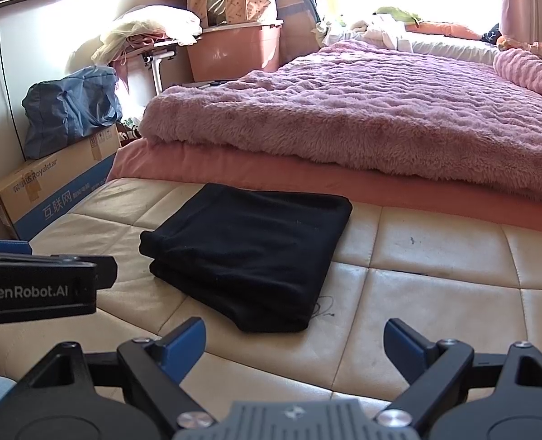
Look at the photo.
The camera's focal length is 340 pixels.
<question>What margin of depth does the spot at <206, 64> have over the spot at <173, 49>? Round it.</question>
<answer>0.28 m</answer>
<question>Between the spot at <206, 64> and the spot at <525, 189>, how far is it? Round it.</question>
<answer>2.01 m</answer>
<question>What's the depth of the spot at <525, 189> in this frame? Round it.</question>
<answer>0.48 m</answer>
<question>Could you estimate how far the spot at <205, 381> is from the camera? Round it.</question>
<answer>0.30 m</answer>
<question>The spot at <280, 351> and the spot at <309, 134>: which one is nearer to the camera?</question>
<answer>the spot at <280, 351></answer>
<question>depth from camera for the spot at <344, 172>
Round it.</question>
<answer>0.60 m</answer>
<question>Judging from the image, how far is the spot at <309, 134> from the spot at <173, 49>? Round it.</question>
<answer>1.54 m</answer>
